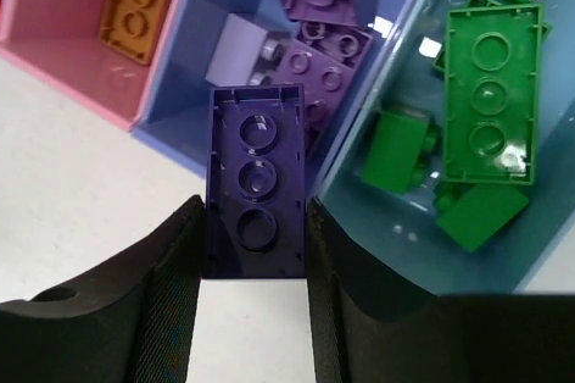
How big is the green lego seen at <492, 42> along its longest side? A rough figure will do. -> 6 cm
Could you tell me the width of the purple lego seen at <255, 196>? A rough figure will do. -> 3 cm
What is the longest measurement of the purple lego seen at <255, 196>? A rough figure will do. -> 6 cm
